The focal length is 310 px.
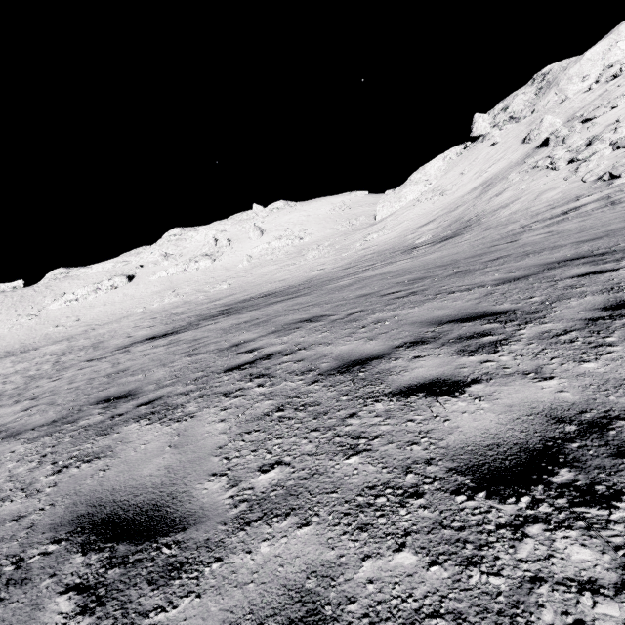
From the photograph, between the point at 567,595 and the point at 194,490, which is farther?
the point at 194,490

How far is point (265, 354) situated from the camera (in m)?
5.33

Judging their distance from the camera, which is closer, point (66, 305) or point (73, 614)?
point (73, 614)

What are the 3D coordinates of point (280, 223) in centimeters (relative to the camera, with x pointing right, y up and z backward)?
(-612, 1724, -6028)

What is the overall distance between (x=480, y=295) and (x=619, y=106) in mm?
31837

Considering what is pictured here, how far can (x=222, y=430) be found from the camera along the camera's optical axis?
115 inches

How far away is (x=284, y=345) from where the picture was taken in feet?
18.5

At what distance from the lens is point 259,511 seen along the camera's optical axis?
1.78 m

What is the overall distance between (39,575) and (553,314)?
4733mm

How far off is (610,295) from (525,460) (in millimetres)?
3175

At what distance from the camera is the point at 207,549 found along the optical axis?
161 cm

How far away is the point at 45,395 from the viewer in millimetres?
8805

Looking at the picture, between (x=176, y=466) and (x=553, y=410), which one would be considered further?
(x=176, y=466)

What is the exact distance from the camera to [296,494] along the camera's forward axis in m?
1.83

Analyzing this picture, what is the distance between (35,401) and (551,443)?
11.0 m

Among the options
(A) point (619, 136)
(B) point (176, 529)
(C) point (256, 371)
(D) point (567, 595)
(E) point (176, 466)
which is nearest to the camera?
(D) point (567, 595)

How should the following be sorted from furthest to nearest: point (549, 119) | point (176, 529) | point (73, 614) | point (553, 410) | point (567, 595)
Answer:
point (549, 119)
point (553, 410)
point (176, 529)
point (73, 614)
point (567, 595)

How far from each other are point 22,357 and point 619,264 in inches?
1705

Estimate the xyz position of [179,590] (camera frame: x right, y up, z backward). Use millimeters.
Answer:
(-604, -1259, -1416)

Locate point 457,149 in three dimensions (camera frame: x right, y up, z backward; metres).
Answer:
(22.04, 24.71, -47.50)

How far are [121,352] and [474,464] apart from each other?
1771 centimetres

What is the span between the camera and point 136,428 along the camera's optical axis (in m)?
3.58

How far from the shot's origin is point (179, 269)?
176 feet
